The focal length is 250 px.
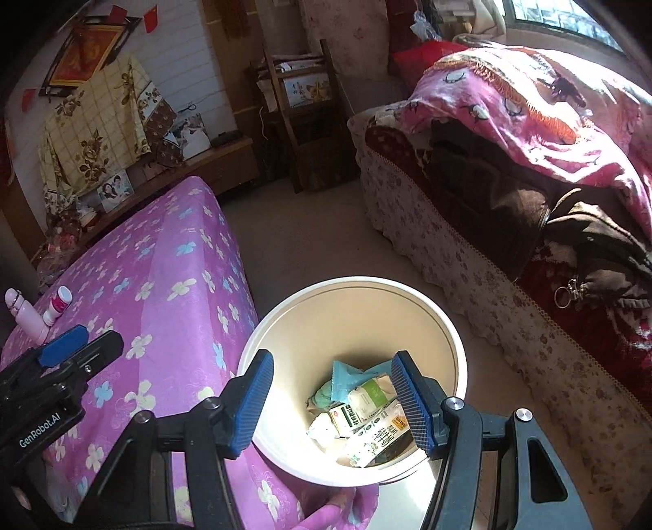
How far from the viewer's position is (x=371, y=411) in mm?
383

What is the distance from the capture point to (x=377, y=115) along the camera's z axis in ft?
1.77

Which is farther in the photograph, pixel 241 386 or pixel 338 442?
pixel 338 442

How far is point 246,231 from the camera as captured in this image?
1.22 m

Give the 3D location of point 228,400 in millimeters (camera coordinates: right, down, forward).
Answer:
(-36, 40, 78)

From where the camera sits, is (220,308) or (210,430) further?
(220,308)

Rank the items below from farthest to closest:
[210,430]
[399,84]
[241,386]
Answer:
[399,84]
[241,386]
[210,430]

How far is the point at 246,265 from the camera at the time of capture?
1021 millimetres

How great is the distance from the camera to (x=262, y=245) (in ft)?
3.63

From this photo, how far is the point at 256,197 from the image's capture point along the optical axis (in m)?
1.51

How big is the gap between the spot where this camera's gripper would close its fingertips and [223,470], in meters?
0.09

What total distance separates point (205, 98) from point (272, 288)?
140.7 centimetres

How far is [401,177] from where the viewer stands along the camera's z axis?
60.3 cm

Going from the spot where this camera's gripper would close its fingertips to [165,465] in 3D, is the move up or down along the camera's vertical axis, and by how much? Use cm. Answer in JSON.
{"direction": "down", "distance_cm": 2.0}

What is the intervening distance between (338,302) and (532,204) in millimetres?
362

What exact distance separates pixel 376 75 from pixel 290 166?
0.78 m

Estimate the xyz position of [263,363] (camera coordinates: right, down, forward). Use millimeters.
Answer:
(-30, 33, 105)

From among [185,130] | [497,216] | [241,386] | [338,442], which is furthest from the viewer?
[185,130]

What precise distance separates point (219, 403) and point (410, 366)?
0.08 m

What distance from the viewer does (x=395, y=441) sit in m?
0.34

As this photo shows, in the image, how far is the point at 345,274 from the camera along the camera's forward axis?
34.49 inches

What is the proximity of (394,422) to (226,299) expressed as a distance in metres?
0.34

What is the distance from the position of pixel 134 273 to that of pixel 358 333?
406mm

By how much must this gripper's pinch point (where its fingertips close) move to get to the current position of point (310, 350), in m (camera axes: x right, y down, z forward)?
(-0.034, 0.065, 0.271)

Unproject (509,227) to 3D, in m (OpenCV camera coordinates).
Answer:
(0.292, -0.099, 0.325)

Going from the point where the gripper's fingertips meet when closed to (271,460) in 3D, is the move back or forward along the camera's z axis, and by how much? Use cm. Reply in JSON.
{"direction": "forward", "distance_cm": 7.0}
